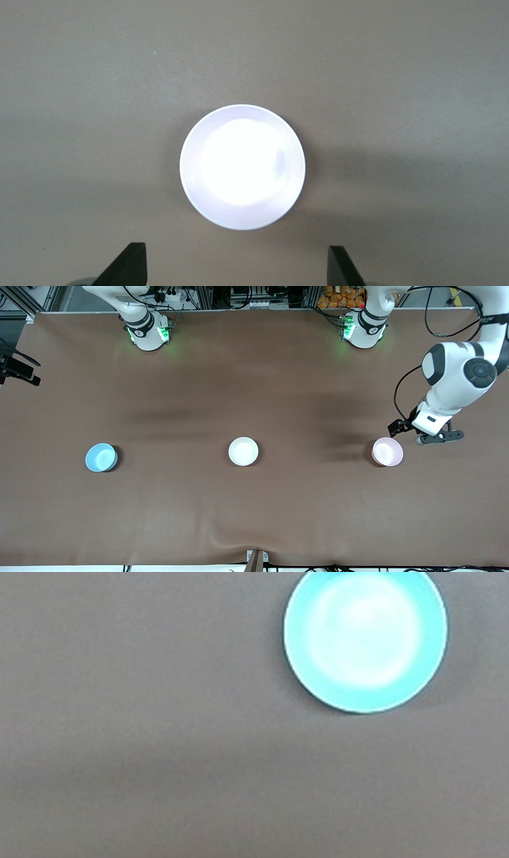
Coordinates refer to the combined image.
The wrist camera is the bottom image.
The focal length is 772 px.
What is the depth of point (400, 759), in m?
0.627
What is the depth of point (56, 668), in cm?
62.3
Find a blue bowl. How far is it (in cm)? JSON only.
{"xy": [366, 632], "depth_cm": 60.6}
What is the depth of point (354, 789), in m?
0.634
